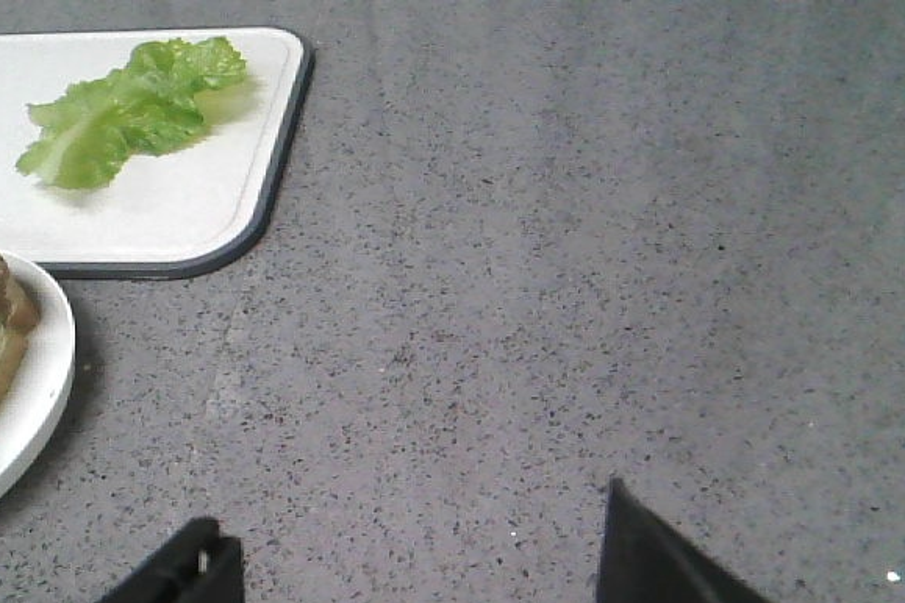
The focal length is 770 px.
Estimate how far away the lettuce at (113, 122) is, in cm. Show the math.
Physical size ≈ 14.8 cm
Opposite edges: (22, 173), (240, 53)
Size in pixels = √((240 − 22)² + (173 − 53)²) = 249 px
Depth = focal length × physical size / size in pixels = 770 × 14.8 / 249 = 45.8 cm
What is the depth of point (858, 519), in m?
0.28
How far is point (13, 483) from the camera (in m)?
0.31
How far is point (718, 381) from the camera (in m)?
0.33
